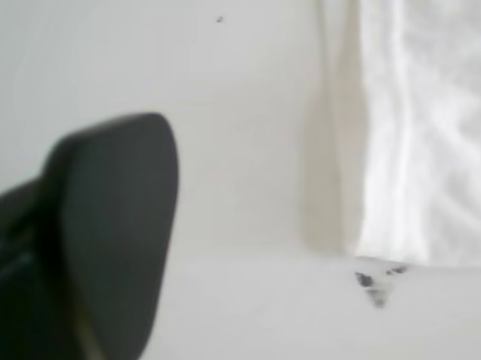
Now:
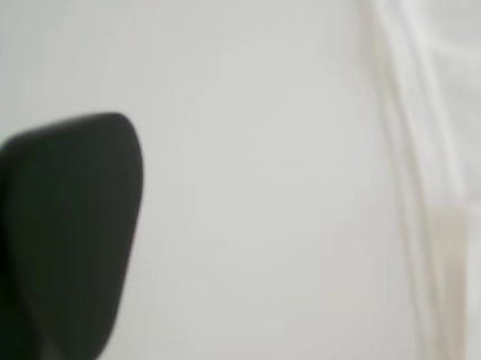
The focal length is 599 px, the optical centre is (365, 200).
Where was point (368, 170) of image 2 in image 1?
out of view
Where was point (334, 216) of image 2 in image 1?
out of view
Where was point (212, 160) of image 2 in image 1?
out of view
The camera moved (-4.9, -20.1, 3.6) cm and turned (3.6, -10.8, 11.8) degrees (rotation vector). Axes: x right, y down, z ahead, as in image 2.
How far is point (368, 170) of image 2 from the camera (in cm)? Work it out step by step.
Same point in image 1: out of view, so can't triangulate
Estimated depth ≈ 26.7 cm
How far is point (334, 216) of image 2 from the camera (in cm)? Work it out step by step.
Same point in image 1: out of view, so can't triangulate
Estimated depth ≈ 26.5 cm
